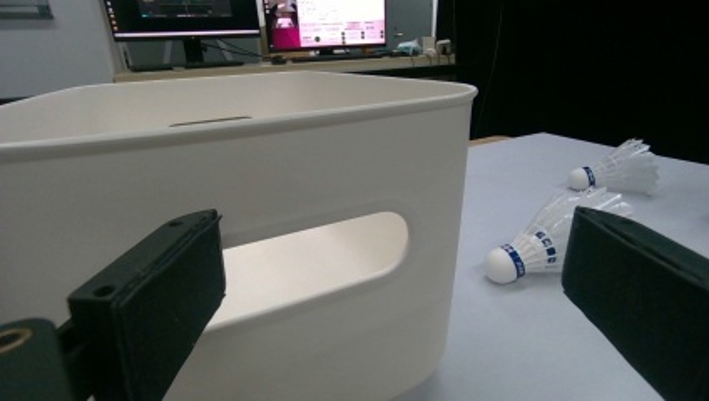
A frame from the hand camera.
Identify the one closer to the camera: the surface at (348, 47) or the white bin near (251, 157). the white bin near (251, 157)
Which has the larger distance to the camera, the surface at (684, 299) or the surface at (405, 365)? the surface at (405, 365)
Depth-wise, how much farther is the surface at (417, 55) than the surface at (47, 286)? 172.0 centimetres
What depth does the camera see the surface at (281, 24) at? 166.9 centimetres
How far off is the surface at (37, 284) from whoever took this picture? 9.5 centimetres
